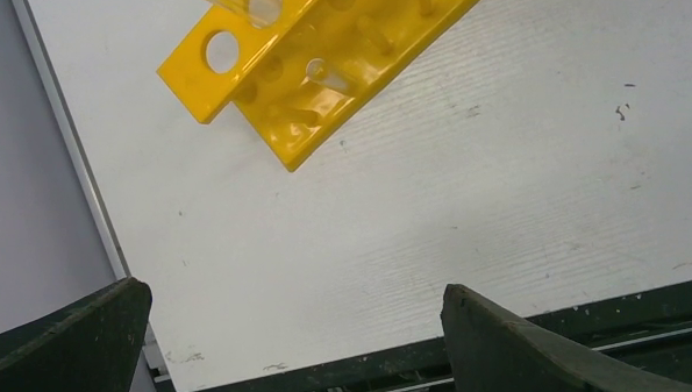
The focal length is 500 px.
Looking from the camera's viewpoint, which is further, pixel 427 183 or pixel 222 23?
pixel 427 183

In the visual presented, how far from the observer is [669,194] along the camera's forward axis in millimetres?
309

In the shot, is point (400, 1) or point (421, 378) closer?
point (400, 1)

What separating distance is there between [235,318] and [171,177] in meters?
0.119

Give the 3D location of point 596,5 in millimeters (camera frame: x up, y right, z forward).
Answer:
(108, 143, 306)

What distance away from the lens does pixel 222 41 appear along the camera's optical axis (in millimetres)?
271

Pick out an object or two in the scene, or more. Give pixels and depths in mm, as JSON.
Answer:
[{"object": "yellow holed rack", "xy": [343, 31], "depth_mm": 327}]

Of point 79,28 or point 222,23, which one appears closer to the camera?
point 222,23

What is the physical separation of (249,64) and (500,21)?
15.8 centimetres

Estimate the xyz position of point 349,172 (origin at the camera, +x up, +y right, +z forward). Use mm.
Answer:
(15, 2, 349)

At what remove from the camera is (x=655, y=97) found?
0.305m

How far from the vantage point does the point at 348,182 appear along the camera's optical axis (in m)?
0.350

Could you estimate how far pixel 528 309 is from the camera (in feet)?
1.093

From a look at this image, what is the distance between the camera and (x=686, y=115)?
302 mm

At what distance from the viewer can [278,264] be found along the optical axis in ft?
1.208

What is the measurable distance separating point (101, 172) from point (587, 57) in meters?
0.353

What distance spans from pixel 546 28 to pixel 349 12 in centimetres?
11.7

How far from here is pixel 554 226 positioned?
32.4 centimetres
